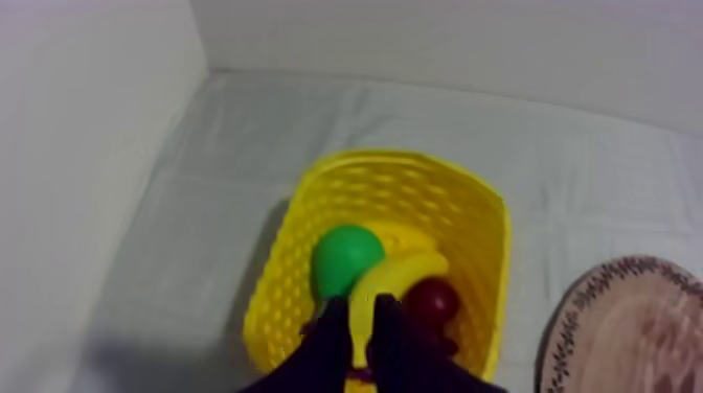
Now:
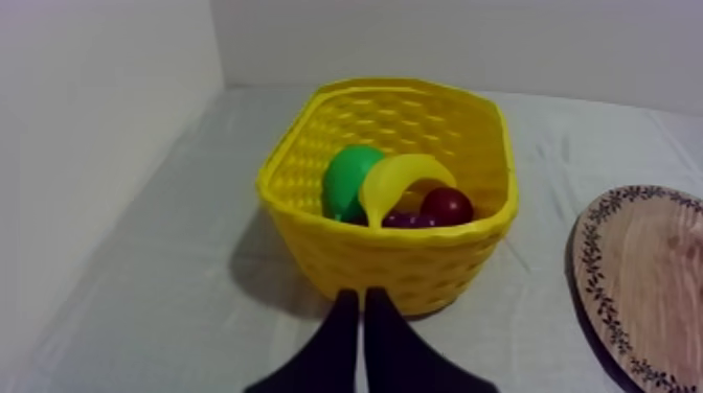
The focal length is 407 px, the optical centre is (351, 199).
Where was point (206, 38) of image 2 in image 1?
[179, 25]
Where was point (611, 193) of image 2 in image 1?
[603, 268]
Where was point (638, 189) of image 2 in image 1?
[632, 262]
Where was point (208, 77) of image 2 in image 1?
[186, 69]
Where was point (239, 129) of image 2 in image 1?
[223, 139]
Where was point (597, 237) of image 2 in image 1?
[575, 327]
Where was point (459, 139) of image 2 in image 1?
[459, 215]
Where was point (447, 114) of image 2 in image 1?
[449, 189]
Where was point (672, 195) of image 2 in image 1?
[663, 269]
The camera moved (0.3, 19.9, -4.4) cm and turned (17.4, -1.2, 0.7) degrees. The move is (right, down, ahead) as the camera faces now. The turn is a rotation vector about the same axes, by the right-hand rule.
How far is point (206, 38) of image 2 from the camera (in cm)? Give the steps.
Same point in image 1: (179, 25)
Lens distortion: too large to triangulate
Estimated depth ≈ 64.9 cm
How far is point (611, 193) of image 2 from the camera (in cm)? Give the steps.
Same point in image 1: (603, 268)
Lens distortion: too large to triangulate
Estimated depth ≈ 39.7 cm
